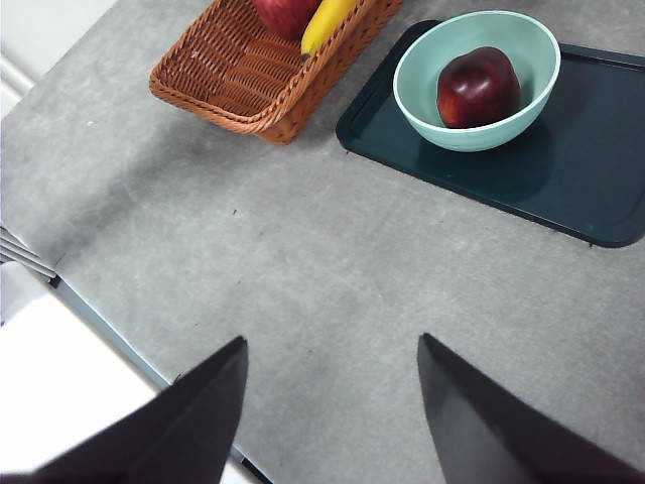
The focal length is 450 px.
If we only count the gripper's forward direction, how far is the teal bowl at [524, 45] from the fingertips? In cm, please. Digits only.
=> 28.1
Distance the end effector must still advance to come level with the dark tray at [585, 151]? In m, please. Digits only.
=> 0.238
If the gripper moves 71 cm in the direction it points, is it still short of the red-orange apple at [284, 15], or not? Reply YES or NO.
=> NO
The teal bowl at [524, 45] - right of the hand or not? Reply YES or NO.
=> YES
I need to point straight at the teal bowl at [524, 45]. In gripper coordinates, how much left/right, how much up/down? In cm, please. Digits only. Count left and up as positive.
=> [-15.0, +8.5]
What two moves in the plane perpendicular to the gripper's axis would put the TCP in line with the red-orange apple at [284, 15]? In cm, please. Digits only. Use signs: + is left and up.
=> [+4.8, +11.9]
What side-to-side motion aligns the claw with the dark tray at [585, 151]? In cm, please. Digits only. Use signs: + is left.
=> -19.0
